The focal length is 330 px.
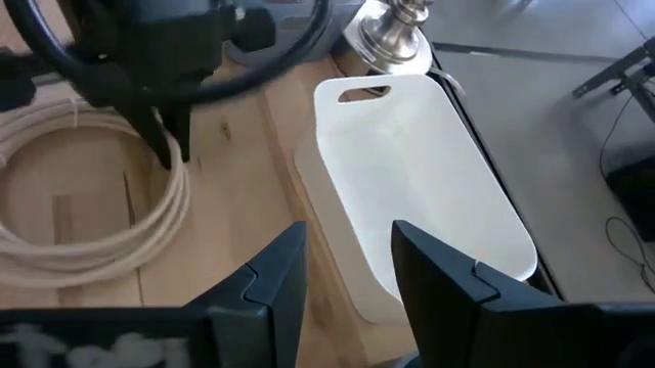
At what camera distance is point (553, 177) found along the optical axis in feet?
6.40

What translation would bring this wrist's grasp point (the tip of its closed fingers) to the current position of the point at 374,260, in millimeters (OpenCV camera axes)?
(33, 51, 190)

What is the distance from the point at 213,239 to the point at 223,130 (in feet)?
0.33

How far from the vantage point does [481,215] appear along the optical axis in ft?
0.97

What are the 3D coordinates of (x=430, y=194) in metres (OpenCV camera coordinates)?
(0.107, 0.013, 0.341)

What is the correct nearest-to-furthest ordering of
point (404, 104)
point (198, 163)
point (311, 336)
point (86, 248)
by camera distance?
point (86, 248) < point (311, 336) < point (198, 163) < point (404, 104)

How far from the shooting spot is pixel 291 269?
0.07 m

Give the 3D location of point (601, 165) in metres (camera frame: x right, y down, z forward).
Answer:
(1.837, -0.114, 2.197)

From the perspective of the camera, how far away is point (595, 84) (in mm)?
2414

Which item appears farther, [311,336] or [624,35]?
[624,35]

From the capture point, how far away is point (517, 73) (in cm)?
232.1

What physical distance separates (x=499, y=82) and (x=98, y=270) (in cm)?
246.7

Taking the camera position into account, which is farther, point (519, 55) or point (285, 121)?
point (519, 55)

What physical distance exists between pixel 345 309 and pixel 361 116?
0.586 ft

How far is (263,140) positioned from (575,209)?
2.19 metres

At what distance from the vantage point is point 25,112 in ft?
0.80

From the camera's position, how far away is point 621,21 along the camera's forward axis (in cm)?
344.6

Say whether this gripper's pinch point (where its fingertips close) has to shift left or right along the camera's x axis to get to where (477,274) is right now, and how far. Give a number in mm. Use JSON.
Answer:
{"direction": "right", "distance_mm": 22}

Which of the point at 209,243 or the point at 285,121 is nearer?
the point at 209,243

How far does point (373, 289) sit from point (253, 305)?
193 mm

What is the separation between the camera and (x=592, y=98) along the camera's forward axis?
255.5 cm

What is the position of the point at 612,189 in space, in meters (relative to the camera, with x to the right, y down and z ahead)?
(1.842, 0.048, 2.117)

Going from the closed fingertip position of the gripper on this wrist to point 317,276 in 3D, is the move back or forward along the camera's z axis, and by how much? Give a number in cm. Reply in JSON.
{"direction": "forward", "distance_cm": 16.5}

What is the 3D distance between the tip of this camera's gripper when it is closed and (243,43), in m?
0.17

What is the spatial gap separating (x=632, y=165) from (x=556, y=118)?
51.3cm

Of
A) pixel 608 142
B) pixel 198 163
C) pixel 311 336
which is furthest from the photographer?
pixel 608 142

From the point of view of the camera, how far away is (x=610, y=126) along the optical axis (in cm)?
244.1
